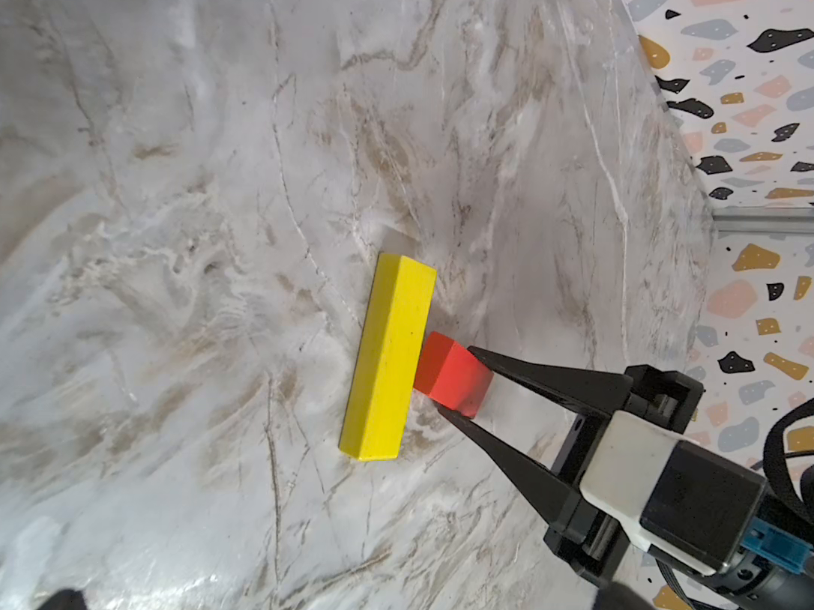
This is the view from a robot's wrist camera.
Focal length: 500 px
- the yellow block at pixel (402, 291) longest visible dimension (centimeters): 8.9
